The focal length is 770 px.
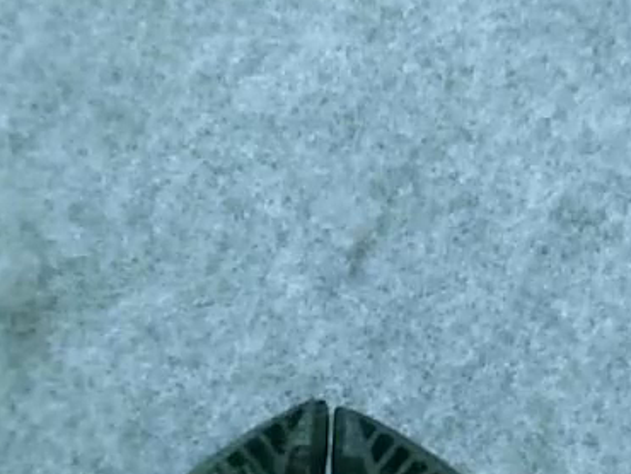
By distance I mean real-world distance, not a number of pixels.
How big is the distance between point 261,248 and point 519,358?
53 millimetres

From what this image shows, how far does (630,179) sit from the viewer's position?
146 millimetres

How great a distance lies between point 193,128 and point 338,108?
29mm

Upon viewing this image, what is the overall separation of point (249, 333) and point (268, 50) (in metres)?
0.06

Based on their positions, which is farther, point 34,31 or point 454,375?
point 34,31

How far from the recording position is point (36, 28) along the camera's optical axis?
166 mm

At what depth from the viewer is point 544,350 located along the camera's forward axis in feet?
0.46

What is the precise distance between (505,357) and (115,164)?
84 mm

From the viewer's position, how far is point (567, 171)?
14.8 cm

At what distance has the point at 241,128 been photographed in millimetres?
156

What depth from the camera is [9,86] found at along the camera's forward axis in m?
0.16

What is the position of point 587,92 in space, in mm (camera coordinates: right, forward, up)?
(54, 152, 29)

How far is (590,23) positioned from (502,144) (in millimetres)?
32

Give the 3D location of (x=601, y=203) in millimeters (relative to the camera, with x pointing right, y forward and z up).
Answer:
(55, 145, 7)

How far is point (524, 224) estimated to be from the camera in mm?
146

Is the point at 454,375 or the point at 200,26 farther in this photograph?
the point at 200,26

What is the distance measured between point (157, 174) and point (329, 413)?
0.06m

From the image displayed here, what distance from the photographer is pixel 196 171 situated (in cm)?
15.5

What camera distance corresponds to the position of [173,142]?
0.514 ft

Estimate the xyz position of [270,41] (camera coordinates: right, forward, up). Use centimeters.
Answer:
(-0.9, 16.1, 4.0)
